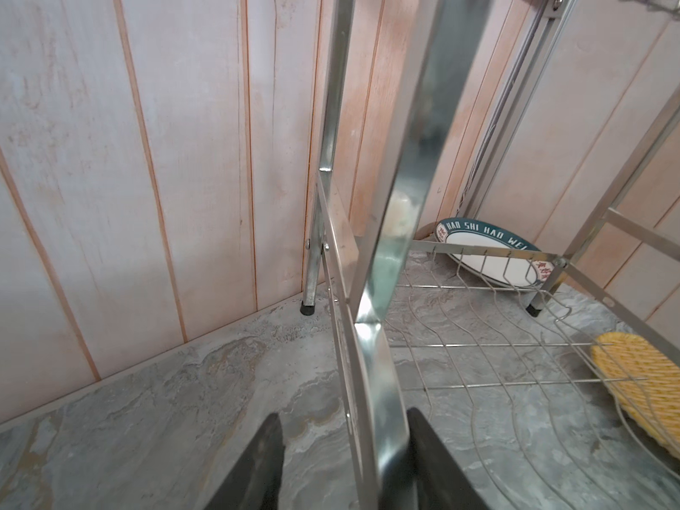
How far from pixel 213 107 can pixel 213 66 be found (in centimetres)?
2.5

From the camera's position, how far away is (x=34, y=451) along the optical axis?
178 mm

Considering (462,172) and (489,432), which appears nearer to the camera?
(489,432)

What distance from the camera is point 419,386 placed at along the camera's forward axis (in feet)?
0.852

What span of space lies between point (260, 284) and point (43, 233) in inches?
6.66

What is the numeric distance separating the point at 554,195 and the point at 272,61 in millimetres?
509

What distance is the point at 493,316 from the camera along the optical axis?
0.358 meters

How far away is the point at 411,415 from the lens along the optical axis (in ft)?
0.280

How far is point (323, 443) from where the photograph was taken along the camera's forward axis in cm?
20.9

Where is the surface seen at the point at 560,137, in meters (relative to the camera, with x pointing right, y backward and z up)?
(0.371, -0.477, 0.184)

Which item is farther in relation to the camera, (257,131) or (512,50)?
(512,50)

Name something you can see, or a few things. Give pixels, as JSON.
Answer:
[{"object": "teal-banded white plate", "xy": [488, 239]}]

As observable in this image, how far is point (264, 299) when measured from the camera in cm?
31.9

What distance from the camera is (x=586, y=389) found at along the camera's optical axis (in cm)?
29.0

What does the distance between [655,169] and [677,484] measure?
387 millimetres

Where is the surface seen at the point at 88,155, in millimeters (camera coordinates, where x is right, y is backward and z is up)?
(-154, -179, 57)

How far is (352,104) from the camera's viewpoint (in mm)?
300

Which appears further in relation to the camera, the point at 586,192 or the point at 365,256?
the point at 586,192
